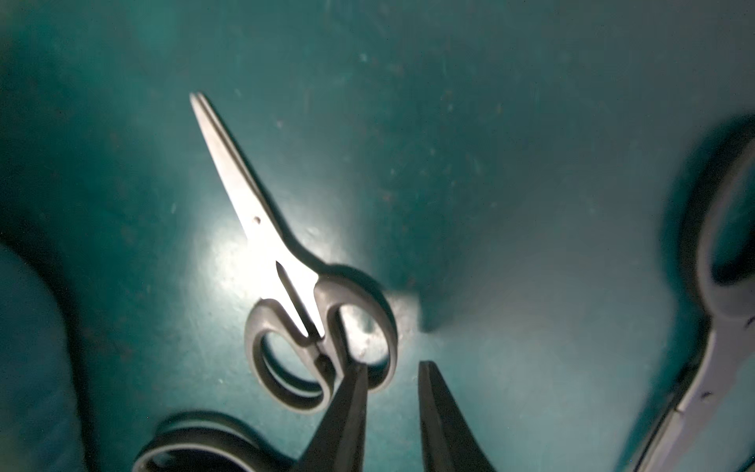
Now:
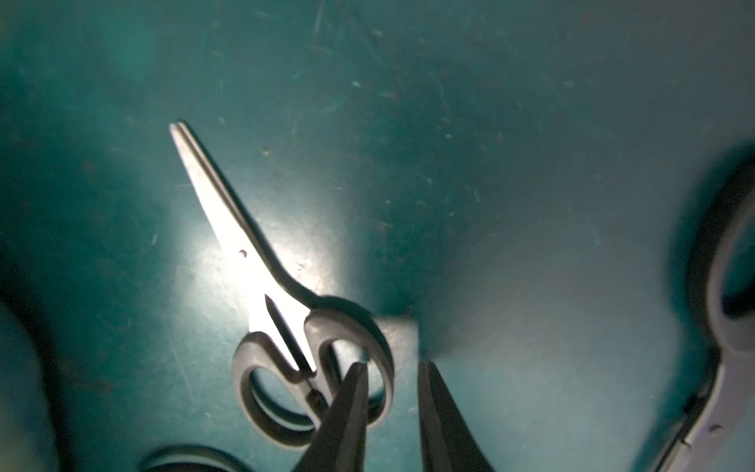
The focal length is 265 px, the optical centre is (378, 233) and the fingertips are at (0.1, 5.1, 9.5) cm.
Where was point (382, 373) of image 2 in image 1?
[387, 340]
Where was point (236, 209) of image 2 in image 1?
[250, 178]
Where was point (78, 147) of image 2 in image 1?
[104, 118]
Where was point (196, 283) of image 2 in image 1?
[212, 250]
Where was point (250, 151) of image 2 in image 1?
[264, 122]
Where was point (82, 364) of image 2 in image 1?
[104, 330]
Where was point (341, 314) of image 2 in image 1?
[348, 281]
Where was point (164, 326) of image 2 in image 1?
[181, 293]
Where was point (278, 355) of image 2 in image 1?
[288, 320]
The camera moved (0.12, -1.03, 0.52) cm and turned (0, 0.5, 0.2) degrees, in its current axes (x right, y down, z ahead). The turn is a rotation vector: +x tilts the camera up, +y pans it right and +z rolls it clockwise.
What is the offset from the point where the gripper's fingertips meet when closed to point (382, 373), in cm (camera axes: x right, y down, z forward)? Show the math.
Same point in image 1: (387, 340)
Lens distortion: small
With the camera's turn undone = (387, 340) rotated by (0, -0.5, -0.2) degrees = (385, 340)
Disparity in y = 340 − 373 = -33 px
Pixels from centre = 340 − 233 = 107 px
Depth = (focal length × move down − pixels from centre × move ahead) / disparity = (265 × (-1.03) − 107 × 0.52) / (-33) = (-272.95 − 55.64) / (-33) = -328.59 / (-33) = 10.0 cm
Right of the camera ≈ 0.2 cm
Down from the camera ≈ 4.9 cm
Offset = (right, down, depth) − fingertips = (0.2, 4.9, 10.0) − (0.1, 5.1, 9.5) = (0.1, -0.2, 0.5) cm
Between the fingers? yes
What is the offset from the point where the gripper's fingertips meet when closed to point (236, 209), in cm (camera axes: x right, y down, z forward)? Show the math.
Same point in image 1: (250, 178)
Lens distortion: small
With the camera's turn undone = (250, 178) rotated by (0, -0.5, -0.2) degrees = (247, 178)
Disparity in y = 178 − 209 = -31 px
Pixels from centre = 178 − 233 = -55 px
Depth = (focal length × move down − pixels from centre × move ahead) / disparity = (265 × (-1.03) − (-55) × 0.52) / (-31) = (-272.95 − (-28.6)) / (-31) = -244.35 / (-31) = 7.9 cm
Right of the camera = (x − centre x) × depth / focal length = (236 − 378) × 7.9 / 265 = -4.2 cm
Down from the camera = (y − centre y) × depth / focal length = (209 − 233) × 7.9 / 265 = -0.7 cm
Offset = (right, down, depth) − fingertips = (-4.2, -0.7, 7.9) − (0.1, 5.1, 9.5) = (-4.3, -5.8, -1.6) cm
Between the fingers? no
